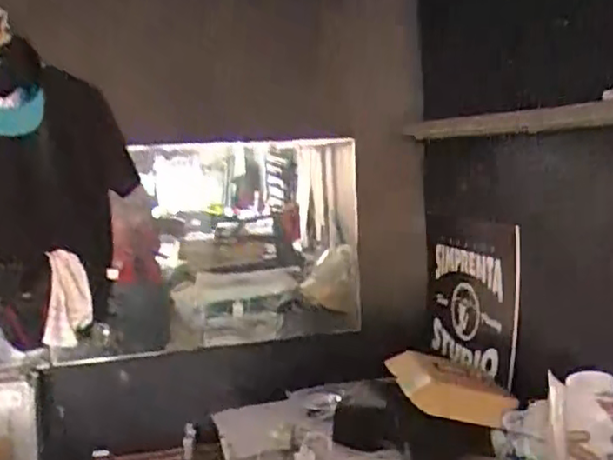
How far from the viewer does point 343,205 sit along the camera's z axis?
9.089 feet

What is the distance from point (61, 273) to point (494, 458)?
3.821ft

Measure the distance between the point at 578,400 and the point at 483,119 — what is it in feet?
1.832

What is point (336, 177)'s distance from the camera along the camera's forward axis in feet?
9.277

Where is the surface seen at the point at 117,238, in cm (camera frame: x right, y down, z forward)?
(-52.3, 2.5, 190.4)

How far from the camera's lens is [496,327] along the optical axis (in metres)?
1.655

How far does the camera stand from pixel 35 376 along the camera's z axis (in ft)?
6.339

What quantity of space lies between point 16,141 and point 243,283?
1.311m

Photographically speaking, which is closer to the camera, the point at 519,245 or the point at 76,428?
the point at 519,245

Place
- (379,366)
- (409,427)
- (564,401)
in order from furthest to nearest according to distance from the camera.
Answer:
(379,366) > (409,427) > (564,401)

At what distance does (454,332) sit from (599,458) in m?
0.760

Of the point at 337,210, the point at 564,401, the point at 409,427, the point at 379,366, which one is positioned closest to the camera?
the point at 564,401

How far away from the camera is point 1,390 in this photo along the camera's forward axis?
1783mm

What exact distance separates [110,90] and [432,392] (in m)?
1.233

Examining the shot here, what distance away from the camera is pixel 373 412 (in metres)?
1.509

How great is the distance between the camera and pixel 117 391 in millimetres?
1904

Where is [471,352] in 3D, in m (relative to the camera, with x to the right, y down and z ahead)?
(0.449, 0.333, 1.778)

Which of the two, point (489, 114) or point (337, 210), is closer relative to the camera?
point (489, 114)

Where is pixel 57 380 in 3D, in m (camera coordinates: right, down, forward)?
(-0.699, 0.425, 1.936)

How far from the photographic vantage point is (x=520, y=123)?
1190mm

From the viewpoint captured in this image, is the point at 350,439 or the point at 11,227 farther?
the point at 11,227

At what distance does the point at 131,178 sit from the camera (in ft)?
6.150

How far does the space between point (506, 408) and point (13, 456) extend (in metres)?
1.205
